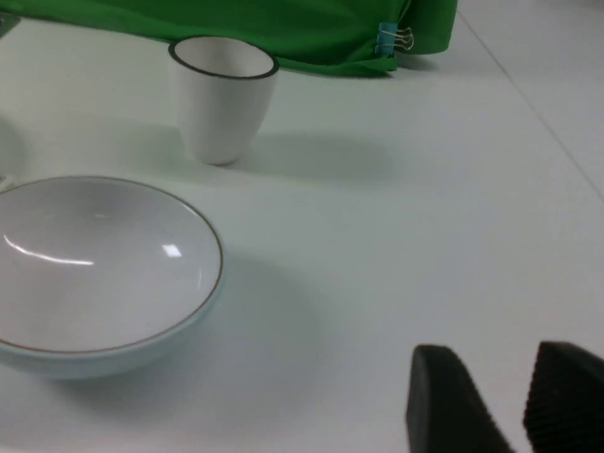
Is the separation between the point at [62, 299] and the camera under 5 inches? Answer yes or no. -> no
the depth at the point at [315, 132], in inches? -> 20.2 inches
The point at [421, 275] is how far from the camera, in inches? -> 14.8 inches
